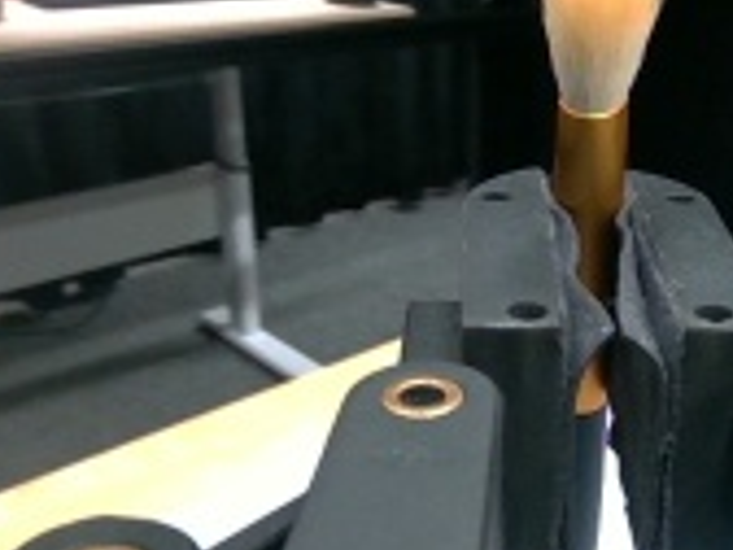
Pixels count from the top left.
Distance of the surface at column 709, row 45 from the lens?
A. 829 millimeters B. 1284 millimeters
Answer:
B. 1284 millimeters
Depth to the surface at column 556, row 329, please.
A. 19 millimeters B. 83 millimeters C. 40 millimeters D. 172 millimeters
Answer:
B. 83 millimeters
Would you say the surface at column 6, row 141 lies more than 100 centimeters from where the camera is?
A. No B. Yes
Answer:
B. Yes
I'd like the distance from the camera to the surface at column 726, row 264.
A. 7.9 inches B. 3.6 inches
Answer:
B. 3.6 inches
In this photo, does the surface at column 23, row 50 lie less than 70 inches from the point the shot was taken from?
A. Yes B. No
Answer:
A. Yes
